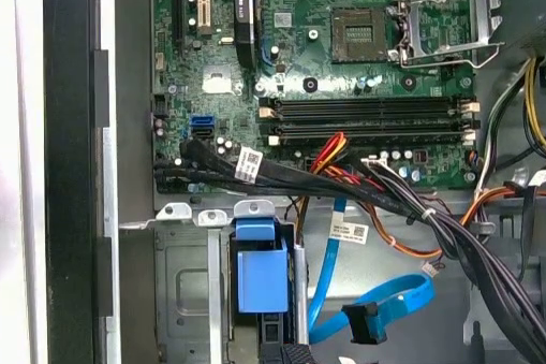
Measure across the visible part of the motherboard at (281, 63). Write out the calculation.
Actual span ~ 24.1 cm
Edges: (155, 63), (472, 63)
Span in pixels = 472 - 155 = 317 px
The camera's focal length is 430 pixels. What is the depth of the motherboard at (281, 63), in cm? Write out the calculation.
Depth = focal length * actual span / span in pixels = 430 * 24.1 / 317 = 32.7 cm
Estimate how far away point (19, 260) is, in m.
0.345
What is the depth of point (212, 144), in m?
0.324
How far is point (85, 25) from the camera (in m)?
0.168
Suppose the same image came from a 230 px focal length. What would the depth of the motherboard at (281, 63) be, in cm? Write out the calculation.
Depth = focal length * actual span / span in pixels = 230 * 24.1 / 317 = 17.5 cm
